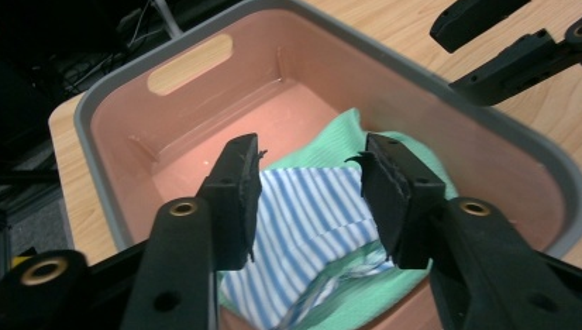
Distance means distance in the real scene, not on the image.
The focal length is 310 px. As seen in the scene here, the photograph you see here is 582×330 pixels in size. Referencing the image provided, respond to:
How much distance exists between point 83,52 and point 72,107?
1492mm

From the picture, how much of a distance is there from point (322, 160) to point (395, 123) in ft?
0.199

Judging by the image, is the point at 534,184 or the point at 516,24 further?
the point at 516,24

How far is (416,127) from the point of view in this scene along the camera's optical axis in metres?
0.210

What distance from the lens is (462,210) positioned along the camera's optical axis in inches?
2.81

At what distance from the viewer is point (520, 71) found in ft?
0.437

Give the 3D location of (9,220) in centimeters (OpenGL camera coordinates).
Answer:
(-102.3, -20.2, -110.1)

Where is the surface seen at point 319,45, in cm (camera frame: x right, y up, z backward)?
(2.3, 9.9, -25.4)

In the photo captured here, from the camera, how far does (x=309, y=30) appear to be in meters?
0.254

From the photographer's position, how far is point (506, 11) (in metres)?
0.155

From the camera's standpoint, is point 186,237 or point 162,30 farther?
point 162,30

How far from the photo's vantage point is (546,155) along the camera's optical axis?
0.141 metres

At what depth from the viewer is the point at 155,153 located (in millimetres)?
293

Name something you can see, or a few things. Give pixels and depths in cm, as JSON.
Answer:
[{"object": "blue-and-white striped cloth", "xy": [309, 212], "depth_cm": 21.6}, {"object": "folded green garment", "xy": [323, 138], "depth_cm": 23.9}]

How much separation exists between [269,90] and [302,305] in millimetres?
212

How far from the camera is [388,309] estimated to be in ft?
0.635

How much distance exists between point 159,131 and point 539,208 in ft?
0.933

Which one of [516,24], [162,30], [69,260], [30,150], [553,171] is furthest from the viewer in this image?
[162,30]
